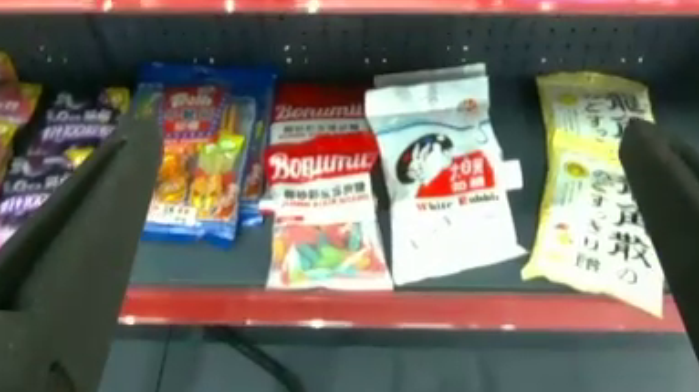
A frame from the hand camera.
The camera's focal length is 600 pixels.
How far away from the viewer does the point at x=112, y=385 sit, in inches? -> 38.1
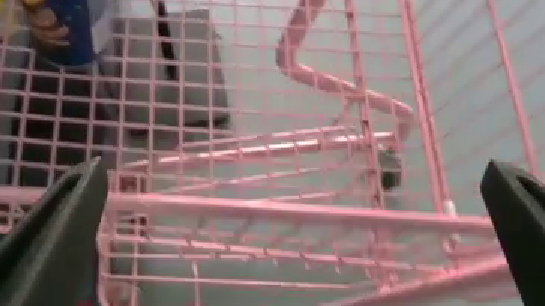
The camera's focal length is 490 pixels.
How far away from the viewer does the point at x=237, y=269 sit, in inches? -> 36.8
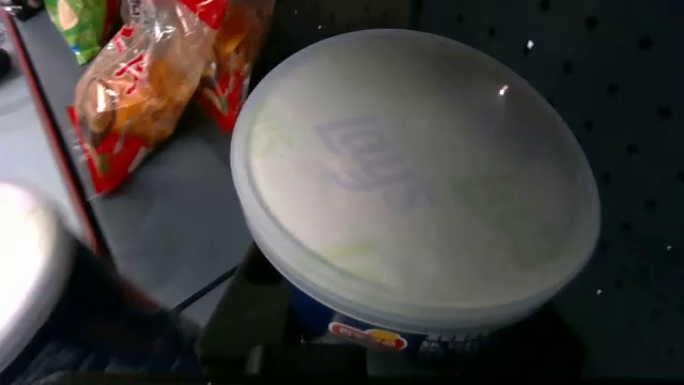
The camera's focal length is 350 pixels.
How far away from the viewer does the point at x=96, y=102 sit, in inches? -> 13.8
